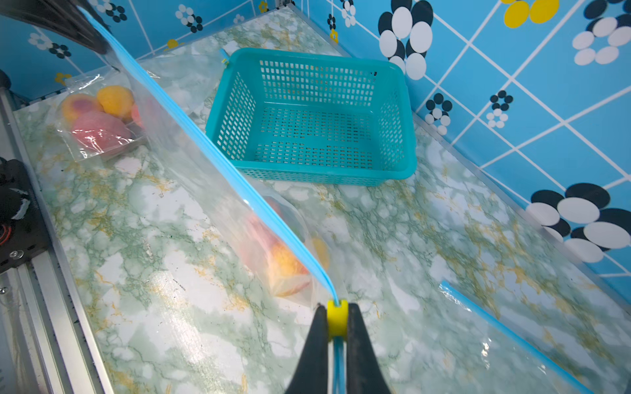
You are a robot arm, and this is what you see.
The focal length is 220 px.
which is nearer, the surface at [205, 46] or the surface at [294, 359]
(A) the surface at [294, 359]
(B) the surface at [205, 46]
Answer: A
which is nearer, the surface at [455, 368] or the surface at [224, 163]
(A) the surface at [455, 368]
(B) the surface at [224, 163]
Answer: B
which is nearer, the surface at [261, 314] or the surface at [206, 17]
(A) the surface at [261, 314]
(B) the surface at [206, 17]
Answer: A
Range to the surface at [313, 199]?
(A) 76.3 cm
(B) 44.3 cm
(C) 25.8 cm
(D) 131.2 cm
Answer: B
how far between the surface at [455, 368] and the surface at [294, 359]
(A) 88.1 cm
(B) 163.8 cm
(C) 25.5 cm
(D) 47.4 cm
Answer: C
